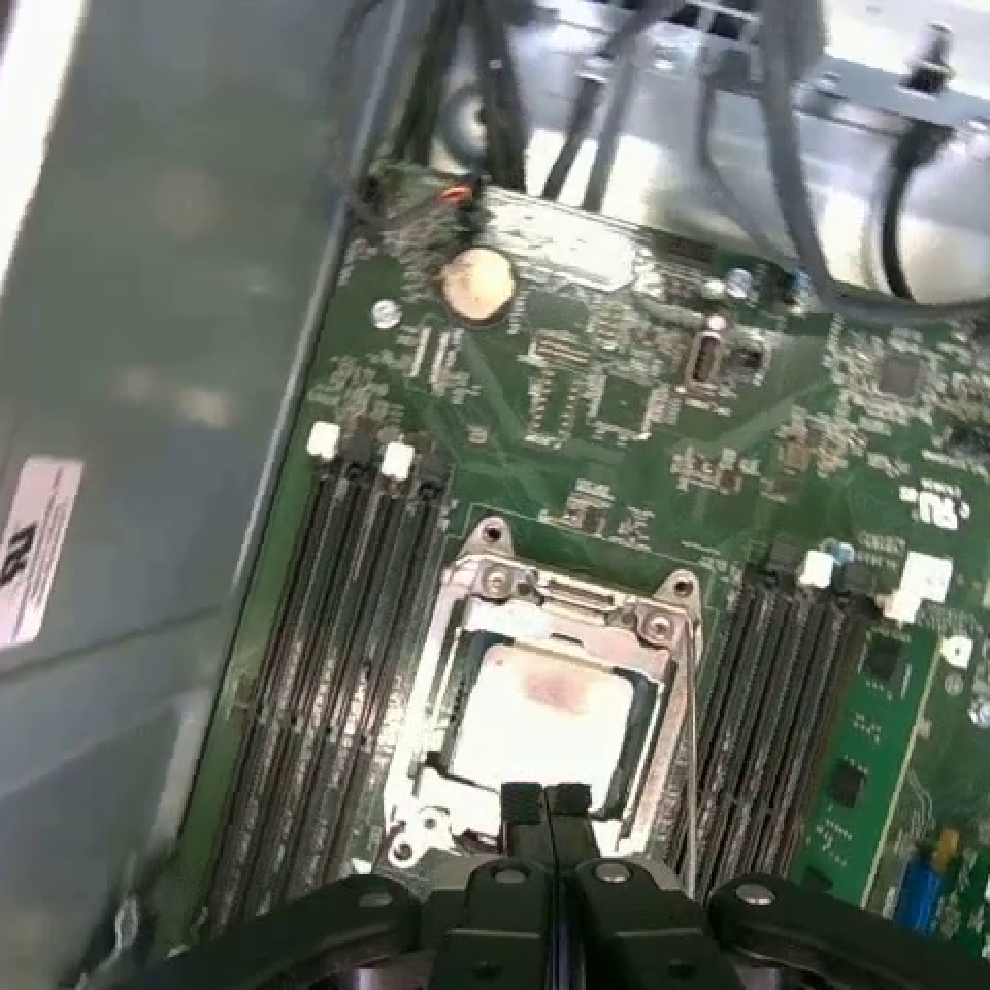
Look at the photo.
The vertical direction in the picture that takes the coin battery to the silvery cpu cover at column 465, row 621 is down.
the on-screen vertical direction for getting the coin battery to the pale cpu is down
